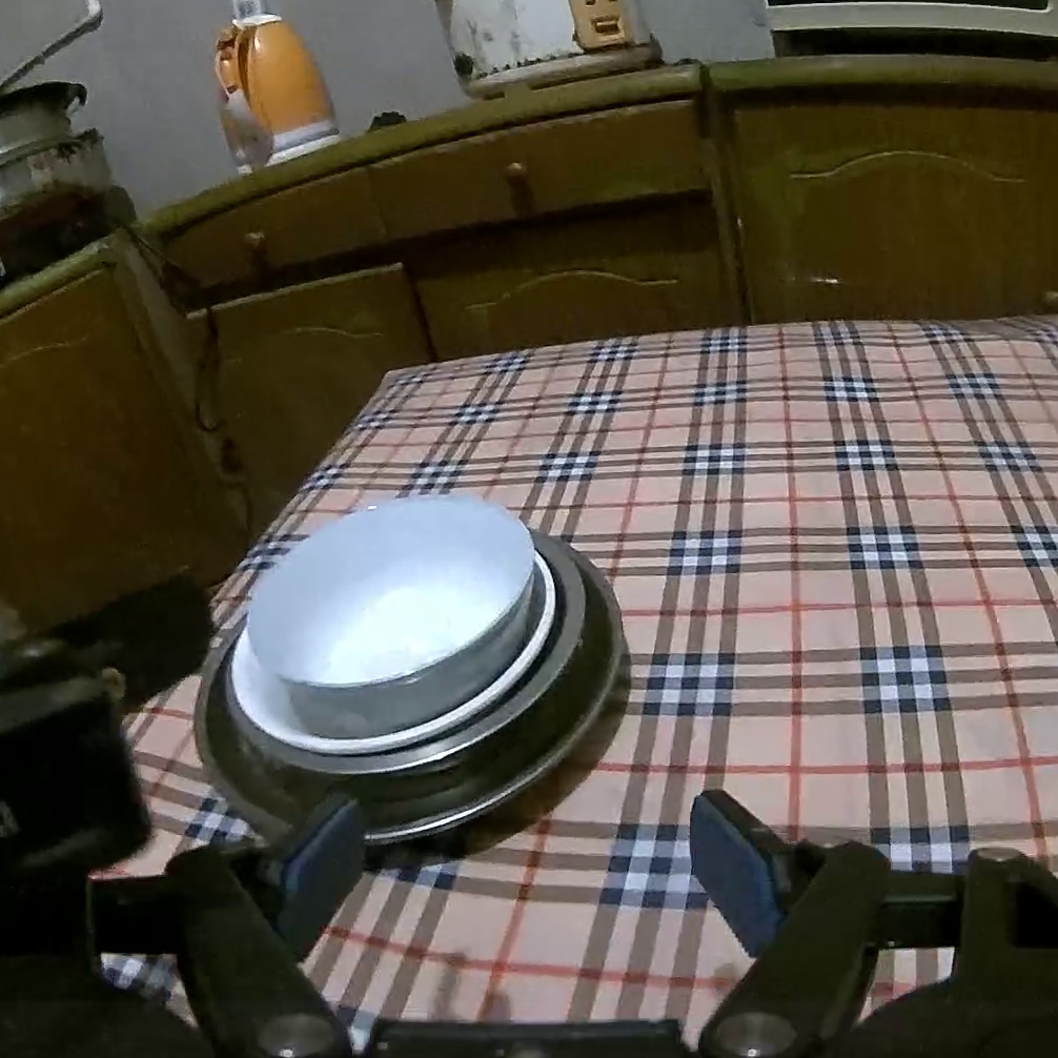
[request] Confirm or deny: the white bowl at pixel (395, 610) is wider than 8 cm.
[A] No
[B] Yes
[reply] [B] Yes
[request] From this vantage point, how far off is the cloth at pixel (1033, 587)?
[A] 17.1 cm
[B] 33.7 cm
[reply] [B] 33.7 cm
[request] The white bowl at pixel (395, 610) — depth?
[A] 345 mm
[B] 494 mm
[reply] [A] 345 mm
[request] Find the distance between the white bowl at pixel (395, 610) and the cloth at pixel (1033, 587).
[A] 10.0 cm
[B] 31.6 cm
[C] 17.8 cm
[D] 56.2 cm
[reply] [B] 31.6 cm
